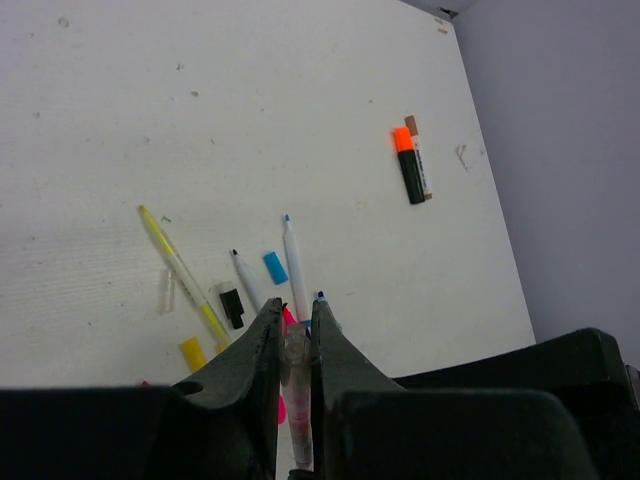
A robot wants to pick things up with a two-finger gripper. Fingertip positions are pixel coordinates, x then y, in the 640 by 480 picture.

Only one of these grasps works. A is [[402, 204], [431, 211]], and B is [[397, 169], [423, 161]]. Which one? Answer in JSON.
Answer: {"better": "B", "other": "slips"}

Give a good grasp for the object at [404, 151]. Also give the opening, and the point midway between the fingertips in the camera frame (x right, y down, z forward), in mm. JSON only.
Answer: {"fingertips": [[395, 173], [429, 172]], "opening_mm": 77, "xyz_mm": [120, -97, 538]}

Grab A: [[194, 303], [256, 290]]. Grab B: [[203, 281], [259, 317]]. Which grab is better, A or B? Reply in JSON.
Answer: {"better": "A", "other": "blocked"}

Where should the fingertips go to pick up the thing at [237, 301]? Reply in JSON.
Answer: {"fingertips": [[201, 315], [254, 292]]}

